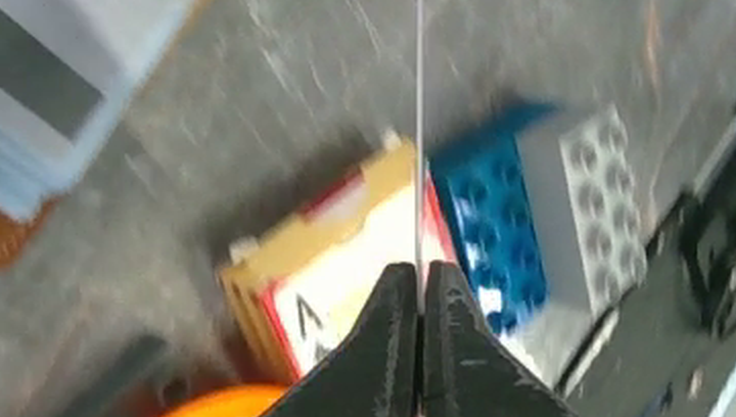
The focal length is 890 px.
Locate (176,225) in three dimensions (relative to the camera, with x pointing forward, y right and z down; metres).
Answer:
(0.230, -0.048, 0.004)

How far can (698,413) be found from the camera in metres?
0.44

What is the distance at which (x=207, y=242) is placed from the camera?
23.7 centimetres

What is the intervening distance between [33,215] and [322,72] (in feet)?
0.29

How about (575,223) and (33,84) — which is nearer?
(33,84)

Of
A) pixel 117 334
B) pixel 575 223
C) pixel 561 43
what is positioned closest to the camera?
pixel 117 334

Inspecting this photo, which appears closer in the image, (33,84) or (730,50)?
(33,84)

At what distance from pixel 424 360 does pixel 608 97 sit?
273mm

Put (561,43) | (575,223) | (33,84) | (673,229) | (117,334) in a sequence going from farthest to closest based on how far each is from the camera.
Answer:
(673,229), (561,43), (575,223), (117,334), (33,84)

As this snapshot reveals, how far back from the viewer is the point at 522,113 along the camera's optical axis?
304 millimetres

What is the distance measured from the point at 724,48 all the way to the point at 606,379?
169mm

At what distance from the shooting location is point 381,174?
0.25m

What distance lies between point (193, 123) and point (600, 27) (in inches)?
7.18

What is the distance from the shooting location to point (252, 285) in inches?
8.91

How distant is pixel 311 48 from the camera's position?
0.25 metres

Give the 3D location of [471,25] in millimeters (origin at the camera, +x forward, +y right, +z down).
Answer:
(291, 35, -61)

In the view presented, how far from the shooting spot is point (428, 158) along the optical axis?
0.938ft

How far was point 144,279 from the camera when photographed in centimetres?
22.6

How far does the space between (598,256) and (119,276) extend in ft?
0.49

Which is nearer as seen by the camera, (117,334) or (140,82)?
(140,82)

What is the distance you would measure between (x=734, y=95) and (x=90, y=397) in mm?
339

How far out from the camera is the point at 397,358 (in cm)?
10.2

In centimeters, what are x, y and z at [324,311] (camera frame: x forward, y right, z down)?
(23.9, -1.1, 2.7)
